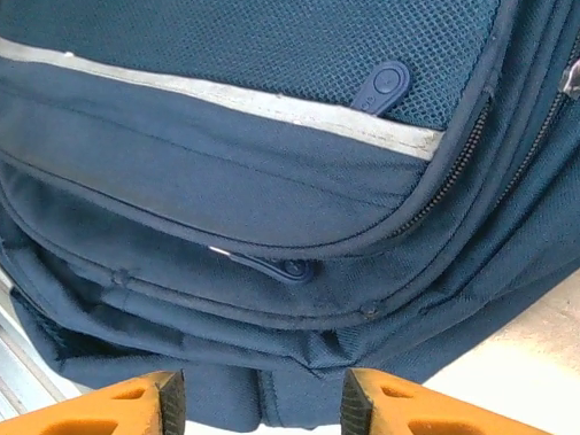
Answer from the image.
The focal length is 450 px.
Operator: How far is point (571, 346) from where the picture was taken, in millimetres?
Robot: I'd estimate 172 millimetres.
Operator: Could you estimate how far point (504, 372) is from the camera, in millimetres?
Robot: Estimated at 180 millimetres.
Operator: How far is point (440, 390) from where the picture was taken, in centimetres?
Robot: 18.8 centimetres or so.
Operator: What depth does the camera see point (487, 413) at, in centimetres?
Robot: It's 7.2 centimetres away.
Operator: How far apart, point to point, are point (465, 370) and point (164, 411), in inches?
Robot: About 5.8 inches.
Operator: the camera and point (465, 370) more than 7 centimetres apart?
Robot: yes
